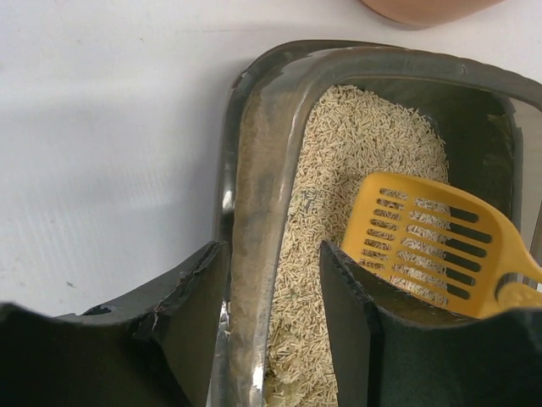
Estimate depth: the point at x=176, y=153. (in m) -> 0.254m
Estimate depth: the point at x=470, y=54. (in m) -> 0.335m
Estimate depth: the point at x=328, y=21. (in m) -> 0.283m
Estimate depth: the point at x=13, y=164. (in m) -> 0.222m
